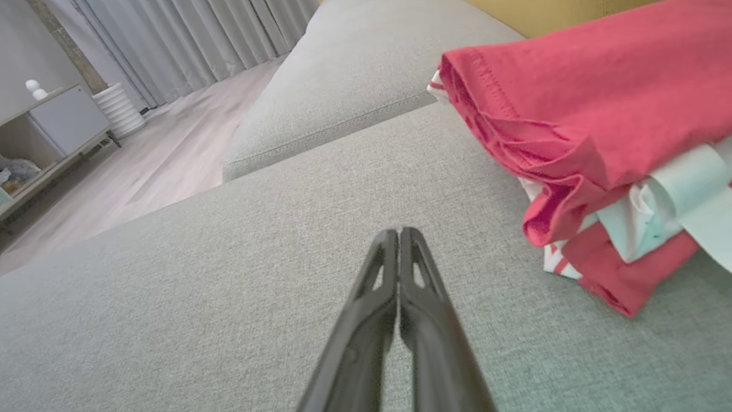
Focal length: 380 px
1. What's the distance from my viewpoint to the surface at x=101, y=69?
3142 millimetres
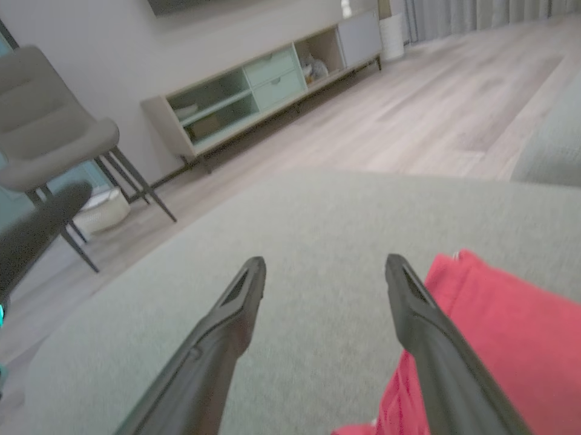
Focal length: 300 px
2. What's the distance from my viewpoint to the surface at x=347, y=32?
2378 millimetres
